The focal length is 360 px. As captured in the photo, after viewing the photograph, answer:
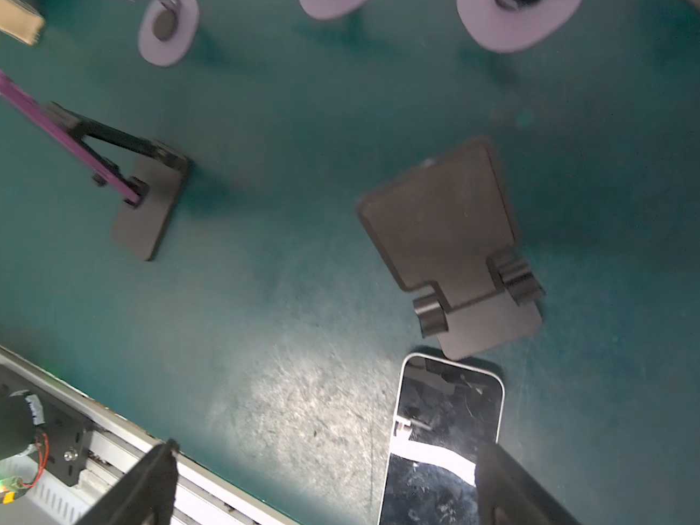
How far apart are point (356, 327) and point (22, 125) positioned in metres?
0.548

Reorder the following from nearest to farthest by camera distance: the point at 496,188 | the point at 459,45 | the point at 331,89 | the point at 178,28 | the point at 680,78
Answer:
1. the point at 496,188
2. the point at 680,78
3. the point at 459,45
4. the point at 331,89
5. the point at 178,28

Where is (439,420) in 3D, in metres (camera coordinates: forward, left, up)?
(0.273, -0.065, -0.108)

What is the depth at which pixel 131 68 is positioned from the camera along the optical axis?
1.361 feet

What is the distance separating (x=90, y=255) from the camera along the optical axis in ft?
1.361

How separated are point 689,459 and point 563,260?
12.9 centimetres

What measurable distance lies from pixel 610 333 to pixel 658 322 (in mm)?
27

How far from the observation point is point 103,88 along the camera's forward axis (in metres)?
0.428

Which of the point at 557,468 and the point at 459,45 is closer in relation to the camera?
the point at 557,468

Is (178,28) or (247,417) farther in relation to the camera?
(178,28)

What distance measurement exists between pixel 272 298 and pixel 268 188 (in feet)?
0.322

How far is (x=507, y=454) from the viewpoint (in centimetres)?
8.7

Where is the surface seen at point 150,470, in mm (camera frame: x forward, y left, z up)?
(79, 45, -43)

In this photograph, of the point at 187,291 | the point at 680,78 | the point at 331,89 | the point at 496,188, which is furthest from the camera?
the point at 187,291

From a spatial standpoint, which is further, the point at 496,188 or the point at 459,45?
the point at 459,45

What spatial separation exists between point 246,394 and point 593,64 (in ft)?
1.208

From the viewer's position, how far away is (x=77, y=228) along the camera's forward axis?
0.426m

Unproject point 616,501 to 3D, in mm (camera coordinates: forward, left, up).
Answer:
(244, -167, -141)

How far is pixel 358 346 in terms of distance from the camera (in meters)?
0.304

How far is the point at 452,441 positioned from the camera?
27.1 centimetres

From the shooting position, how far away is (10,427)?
37.3 centimetres

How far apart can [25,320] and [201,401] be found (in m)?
0.297

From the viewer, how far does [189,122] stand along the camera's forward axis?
380 millimetres
